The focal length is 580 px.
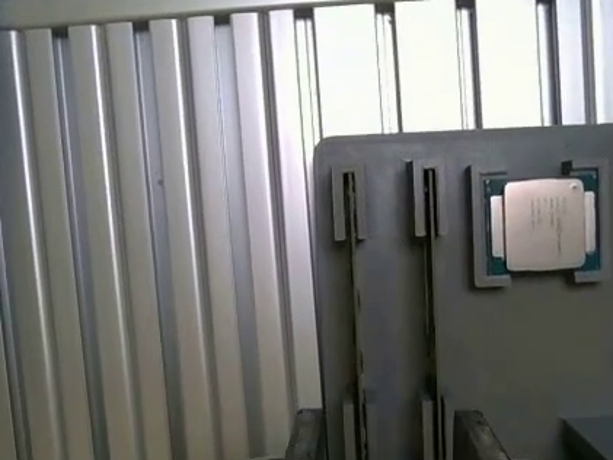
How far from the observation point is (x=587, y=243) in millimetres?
258

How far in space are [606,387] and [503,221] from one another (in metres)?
0.100

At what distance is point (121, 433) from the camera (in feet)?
0.953

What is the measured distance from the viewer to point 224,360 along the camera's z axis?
288 millimetres

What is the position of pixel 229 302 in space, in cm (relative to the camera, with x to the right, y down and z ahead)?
(-3.8, 3.6, 28.8)

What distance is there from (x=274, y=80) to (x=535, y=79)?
0.420 ft

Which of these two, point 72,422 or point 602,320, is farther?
point 72,422

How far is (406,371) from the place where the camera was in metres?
0.275

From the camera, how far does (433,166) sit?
25.2cm

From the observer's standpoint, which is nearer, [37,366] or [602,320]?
[602,320]

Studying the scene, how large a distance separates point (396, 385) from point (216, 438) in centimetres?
9.5

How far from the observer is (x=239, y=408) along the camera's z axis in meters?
0.287

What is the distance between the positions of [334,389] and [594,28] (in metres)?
0.220

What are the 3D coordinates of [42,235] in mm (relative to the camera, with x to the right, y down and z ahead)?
(-132, 3, 295)

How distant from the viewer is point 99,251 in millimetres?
293

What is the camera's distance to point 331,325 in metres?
0.280

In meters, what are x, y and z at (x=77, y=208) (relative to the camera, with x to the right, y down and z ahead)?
(-0.114, -0.010, 0.295)

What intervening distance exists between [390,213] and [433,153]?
0.115 ft

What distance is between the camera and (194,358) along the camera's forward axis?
289 mm
